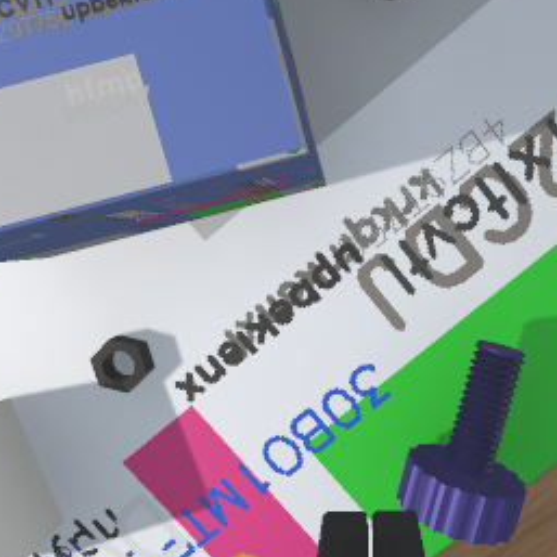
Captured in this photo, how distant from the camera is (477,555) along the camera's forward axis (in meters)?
1.130

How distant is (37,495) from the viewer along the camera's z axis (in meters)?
0.202

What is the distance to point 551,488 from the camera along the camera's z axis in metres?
1.097

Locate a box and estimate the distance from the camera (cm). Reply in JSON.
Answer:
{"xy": [20, 3], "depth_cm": 11.2}

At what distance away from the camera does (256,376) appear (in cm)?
19.5

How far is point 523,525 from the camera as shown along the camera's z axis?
3.647 ft

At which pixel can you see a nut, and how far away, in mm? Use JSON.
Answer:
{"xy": [109, 369], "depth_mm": 197}

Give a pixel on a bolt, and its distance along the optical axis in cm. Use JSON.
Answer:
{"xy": [467, 475], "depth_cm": 16.2}

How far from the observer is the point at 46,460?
208 mm

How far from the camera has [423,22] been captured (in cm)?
17.9
